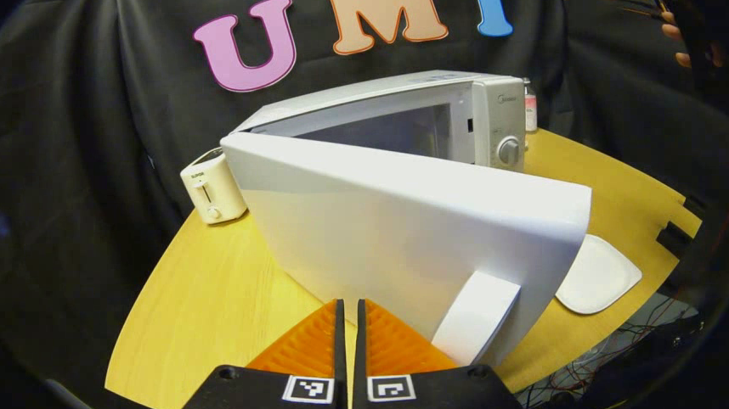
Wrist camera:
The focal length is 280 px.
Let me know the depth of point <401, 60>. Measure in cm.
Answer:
63.5 cm
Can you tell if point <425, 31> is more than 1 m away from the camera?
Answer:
Nope
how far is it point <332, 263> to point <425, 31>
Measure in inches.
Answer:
28.7 in
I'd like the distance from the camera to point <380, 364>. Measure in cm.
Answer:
8.7 cm
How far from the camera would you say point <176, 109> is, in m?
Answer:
0.613 m
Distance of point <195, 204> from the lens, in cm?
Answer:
54.5 cm
